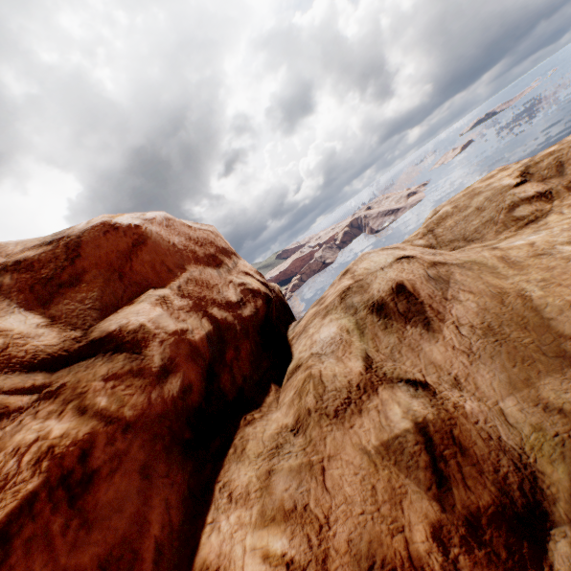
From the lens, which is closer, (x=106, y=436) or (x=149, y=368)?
(x=106, y=436)

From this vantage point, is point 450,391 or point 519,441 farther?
point 450,391

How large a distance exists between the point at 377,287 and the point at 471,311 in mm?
1370

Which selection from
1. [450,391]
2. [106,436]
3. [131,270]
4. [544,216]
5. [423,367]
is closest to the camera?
[106,436]

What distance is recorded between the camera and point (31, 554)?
6.10ft

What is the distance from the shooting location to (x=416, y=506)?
2.53 m

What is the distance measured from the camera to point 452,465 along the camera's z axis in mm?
2678

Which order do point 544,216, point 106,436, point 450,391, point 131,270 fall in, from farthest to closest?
point 544,216
point 131,270
point 450,391
point 106,436

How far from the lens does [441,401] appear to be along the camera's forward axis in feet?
10.5

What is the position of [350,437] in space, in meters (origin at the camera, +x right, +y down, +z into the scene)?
(0.64, 1.51, 3.01)

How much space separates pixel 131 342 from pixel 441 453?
10.3ft

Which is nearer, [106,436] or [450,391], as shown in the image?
[106,436]

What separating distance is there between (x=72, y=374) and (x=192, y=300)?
1658mm

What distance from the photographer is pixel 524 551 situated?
2.26m

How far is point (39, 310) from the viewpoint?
142 inches

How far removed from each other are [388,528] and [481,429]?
1305 millimetres

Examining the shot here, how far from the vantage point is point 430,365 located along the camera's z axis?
147 inches

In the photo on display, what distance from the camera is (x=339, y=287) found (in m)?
5.78

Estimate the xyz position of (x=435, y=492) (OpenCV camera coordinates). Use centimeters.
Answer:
(128, 178, 259)

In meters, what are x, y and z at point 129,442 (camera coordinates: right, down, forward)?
(-1.28, 1.29, 2.47)

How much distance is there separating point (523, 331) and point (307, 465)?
9.14ft

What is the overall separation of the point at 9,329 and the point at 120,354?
4.55 feet

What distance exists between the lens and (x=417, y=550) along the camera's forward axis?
228 cm
